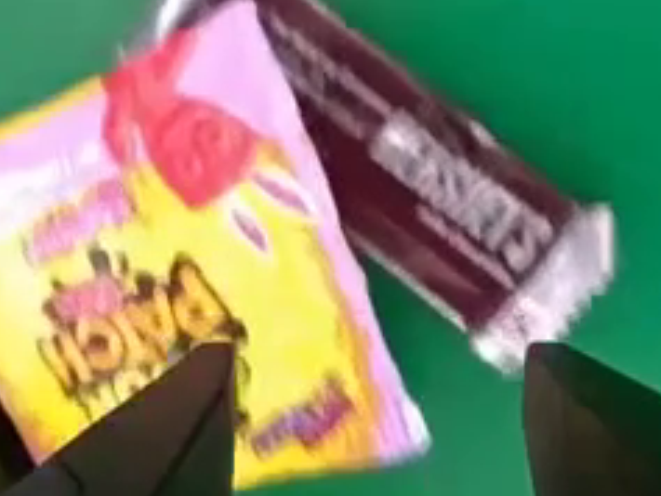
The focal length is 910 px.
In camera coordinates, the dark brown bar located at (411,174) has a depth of 0.152 meters.
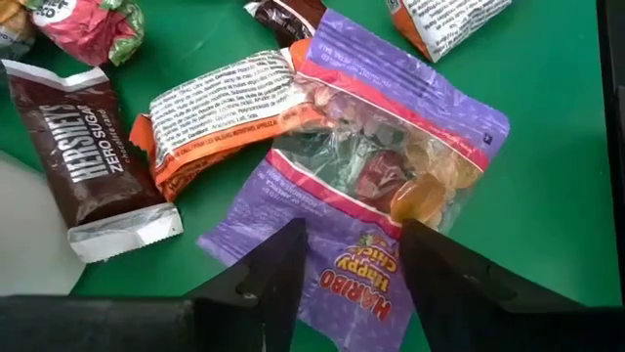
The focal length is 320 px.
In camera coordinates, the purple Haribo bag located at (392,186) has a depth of 0.099 meters.
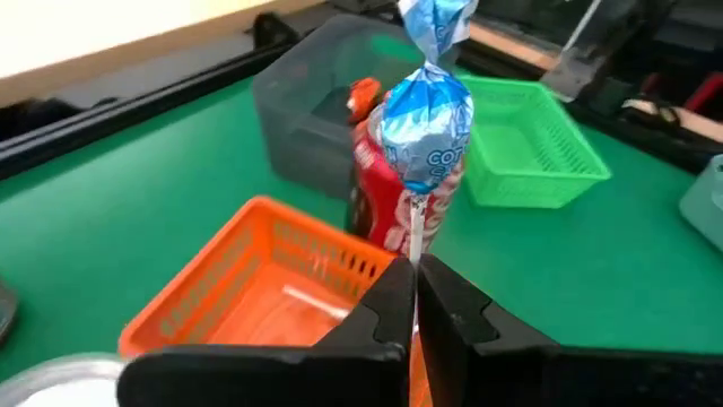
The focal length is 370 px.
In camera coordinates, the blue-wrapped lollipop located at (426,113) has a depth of 0.085 meters.
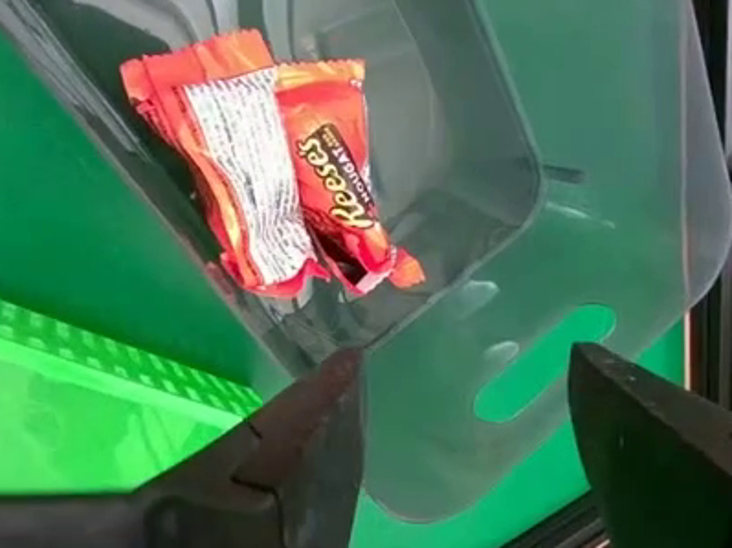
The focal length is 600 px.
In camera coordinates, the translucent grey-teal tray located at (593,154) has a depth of 0.207 meters.
